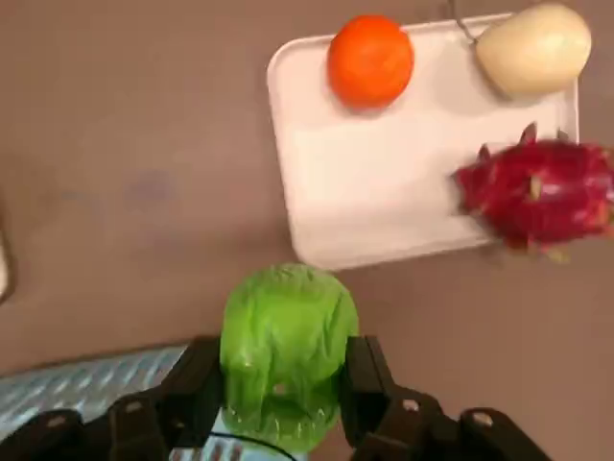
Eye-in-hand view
> What's the z-distance of the green apple at (x=285, y=342) from the camera (mm)? A rough figure will do. Return JSON.
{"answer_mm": 122}
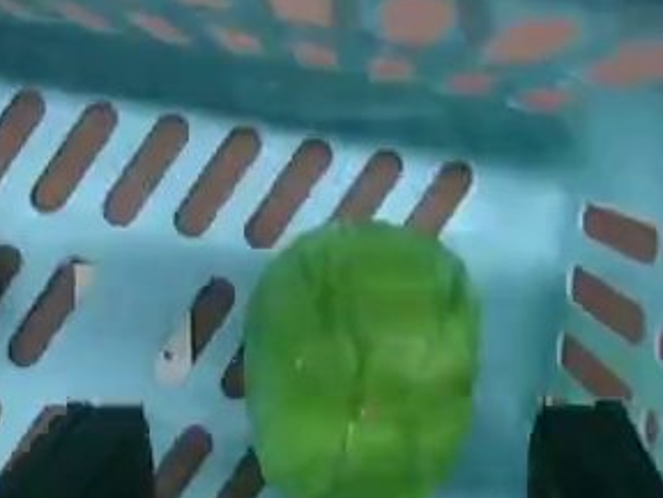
> What's the z-distance of the green apple at (x=360, y=372) from the camera (mm)? A rough figure will do. Return JSON.
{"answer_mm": 211}
